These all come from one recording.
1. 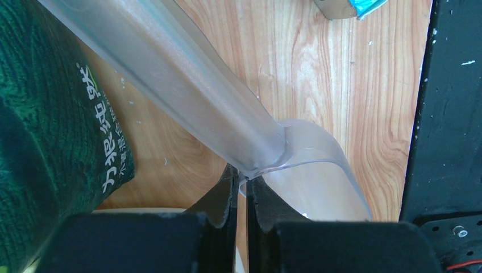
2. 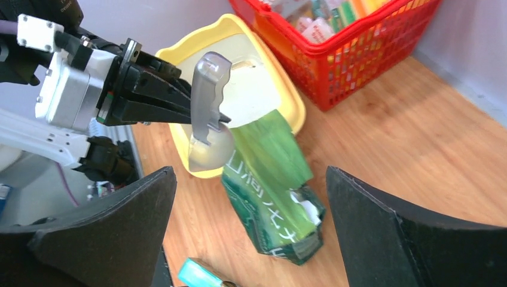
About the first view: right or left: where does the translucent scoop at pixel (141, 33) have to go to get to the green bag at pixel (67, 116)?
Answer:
Left.
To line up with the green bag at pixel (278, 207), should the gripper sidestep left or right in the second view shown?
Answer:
Right.
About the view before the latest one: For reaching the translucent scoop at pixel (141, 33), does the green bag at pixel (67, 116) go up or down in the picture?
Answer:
Up.
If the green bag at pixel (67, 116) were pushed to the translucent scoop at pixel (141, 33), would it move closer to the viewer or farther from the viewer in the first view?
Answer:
Closer.
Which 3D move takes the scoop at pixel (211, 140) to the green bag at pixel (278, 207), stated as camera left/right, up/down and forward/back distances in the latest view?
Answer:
Right: 7.7 cm, down: 8.6 cm, forward: 5.5 cm.
